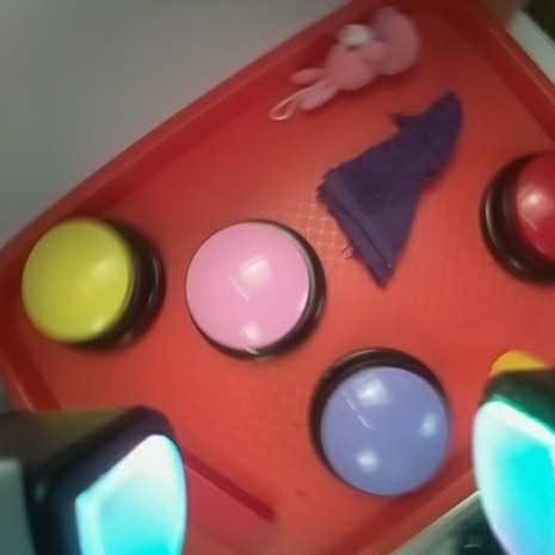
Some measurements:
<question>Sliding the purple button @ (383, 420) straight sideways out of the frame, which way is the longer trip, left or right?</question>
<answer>left</answer>
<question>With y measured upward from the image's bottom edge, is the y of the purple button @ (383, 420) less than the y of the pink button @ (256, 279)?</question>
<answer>yes</answer>
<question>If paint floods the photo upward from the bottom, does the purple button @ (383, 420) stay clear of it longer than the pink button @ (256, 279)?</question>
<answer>no</answer>
